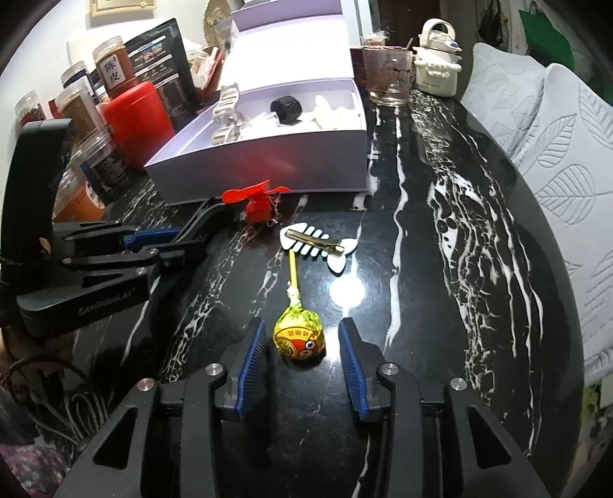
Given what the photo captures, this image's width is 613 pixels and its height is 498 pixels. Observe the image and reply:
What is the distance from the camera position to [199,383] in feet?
0.223

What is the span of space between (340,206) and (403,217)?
5.2 cm

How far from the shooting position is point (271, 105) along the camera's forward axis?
0.292m

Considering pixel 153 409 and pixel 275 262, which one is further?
pixel 275 262

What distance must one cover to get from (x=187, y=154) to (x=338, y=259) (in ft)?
0.536

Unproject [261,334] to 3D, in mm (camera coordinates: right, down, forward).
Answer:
(-20, 36, 111)

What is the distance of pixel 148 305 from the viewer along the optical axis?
0.161 m

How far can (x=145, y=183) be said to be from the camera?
303 millimetres

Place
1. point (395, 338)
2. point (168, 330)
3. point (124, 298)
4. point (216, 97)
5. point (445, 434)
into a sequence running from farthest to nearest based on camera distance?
point (216, 97) > point (168, 330) > point (395, 338) > point (124, 298) > point (445, 434)

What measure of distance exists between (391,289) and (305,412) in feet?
0.289

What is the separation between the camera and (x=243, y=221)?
19.7 cm

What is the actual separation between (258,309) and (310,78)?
343mm

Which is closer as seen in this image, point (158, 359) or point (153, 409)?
point (153, 409)

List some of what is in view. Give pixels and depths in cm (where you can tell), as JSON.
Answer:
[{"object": "white fishbone hair clip", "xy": [317, 244], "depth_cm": 16.3}, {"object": "red canister", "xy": [138, 118], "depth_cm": 25.4}, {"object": "white pot", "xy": [436, 65]}, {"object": "yellow-wrapped lollipop", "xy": [299, 338], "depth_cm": 10.6}, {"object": "glass cup", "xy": [386, 76]}, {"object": "box", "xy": [268, 161], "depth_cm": 18.2}]

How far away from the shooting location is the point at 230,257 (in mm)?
175

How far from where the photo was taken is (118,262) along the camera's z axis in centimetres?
10.8

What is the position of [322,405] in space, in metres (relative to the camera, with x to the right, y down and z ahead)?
(0.011, 0.075, 0.106)

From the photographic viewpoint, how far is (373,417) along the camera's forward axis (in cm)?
6.3
